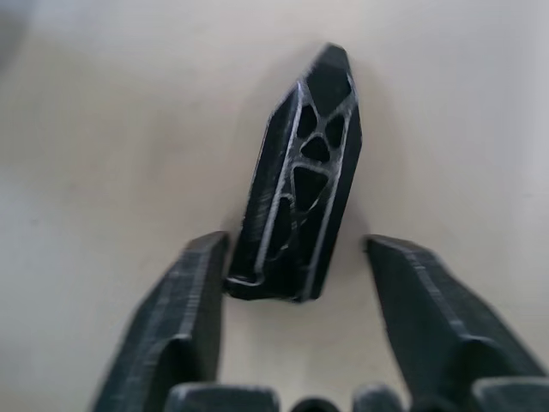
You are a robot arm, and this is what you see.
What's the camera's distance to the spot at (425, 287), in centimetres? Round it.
I'd say 7 cm.

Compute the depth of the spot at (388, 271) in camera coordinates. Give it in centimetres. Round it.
Close to 8 cm.

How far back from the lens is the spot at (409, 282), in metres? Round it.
Depth: 0.07 m.

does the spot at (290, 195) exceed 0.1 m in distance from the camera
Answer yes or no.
no

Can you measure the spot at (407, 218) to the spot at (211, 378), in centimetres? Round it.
It comes to 7 cm.

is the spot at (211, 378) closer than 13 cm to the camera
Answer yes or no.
yes

